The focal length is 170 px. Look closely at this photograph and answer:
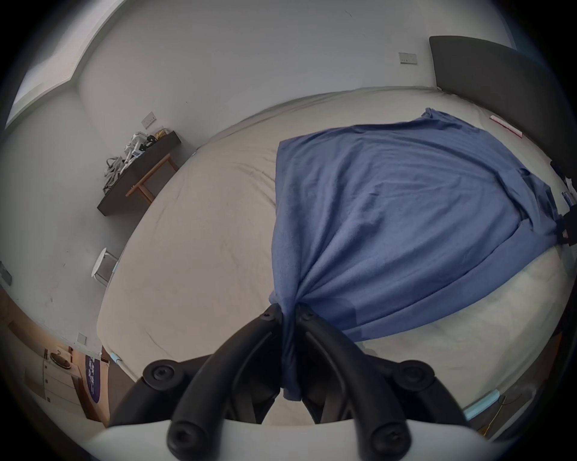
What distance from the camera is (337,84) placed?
88.9 cm

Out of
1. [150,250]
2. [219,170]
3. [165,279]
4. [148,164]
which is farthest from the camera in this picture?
[148,164]

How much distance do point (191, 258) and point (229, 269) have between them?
10.3 centimetres

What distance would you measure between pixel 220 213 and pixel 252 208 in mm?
81

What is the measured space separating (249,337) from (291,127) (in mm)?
679

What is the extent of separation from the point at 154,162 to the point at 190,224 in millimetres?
1040

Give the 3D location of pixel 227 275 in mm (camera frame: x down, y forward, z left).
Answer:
(64, 230, 89)

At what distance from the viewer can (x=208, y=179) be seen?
19.71 inches

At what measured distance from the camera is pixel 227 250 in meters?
0.262

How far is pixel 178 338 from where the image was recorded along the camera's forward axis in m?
0.182

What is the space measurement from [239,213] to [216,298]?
0.540 ft

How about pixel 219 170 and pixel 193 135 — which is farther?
pixel 193 135

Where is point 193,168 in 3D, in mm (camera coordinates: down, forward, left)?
(-296, 694, 447)

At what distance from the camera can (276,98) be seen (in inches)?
39.08

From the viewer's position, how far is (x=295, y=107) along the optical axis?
32.74 inches

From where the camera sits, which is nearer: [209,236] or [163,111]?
[209,236]

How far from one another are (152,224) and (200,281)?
1.404 feet

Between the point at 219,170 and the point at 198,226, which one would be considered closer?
the point at 198,226

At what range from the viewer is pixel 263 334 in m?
0.073

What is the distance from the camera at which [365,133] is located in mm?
343

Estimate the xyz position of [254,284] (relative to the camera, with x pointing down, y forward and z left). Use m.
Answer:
(0.068, 0.207, 0.044)

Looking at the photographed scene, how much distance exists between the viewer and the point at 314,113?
632 mm

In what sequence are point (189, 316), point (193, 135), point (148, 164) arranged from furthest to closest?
point (193, 135)
point (148, 164)
point (189, 316)
